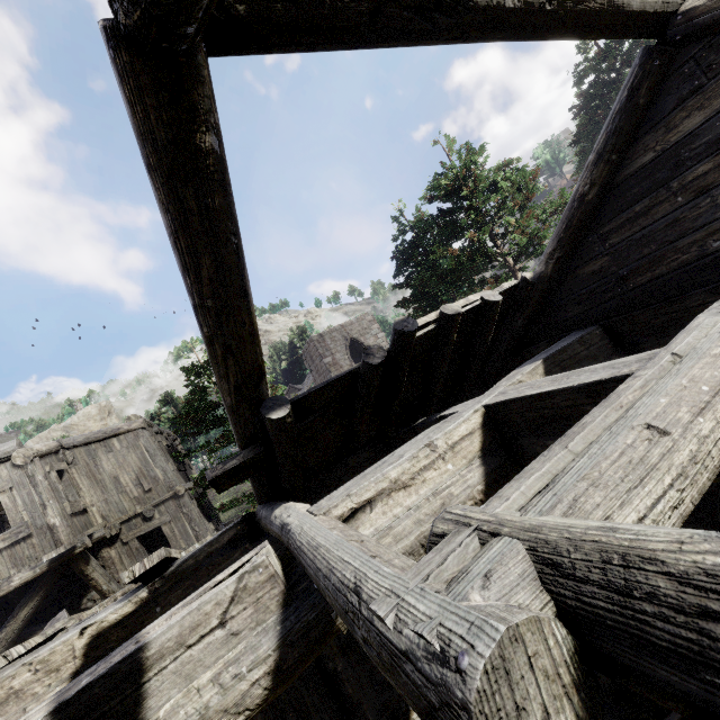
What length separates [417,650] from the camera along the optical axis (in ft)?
3.39

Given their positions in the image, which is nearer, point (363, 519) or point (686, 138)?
point (363, 519)

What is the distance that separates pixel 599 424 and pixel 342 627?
7.57 feet

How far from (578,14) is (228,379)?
13.9 ft

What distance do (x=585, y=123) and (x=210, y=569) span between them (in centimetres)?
2080

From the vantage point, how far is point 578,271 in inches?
197

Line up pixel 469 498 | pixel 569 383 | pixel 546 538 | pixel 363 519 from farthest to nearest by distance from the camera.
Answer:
pixel 469 498, pixel 363 519, pixel 569 383, pixel 546 538

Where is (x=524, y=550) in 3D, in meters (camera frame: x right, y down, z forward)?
(0.54, 0.63, 1.18)

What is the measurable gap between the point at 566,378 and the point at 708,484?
5.30 ft

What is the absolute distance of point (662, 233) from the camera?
411cm

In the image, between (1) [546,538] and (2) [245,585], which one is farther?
(2) [245,585]

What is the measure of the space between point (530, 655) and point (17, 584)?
11.9 m

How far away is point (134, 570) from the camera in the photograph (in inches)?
163

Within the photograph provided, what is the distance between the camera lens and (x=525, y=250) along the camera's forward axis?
11.3 m

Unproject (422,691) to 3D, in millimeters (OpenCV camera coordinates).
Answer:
(170, 901, 979)

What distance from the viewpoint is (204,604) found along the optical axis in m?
2.46

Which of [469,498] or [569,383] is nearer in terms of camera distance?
[569,383]

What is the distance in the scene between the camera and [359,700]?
4.76m

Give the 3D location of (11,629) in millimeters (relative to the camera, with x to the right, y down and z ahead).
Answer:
(-8327, 6444, 8609)

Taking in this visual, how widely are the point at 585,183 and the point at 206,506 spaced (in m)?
17.5

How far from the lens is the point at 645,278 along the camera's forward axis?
4383 mm

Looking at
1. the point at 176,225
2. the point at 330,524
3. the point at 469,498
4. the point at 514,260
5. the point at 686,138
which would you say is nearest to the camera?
the point at 176,225

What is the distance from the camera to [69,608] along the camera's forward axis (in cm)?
1006
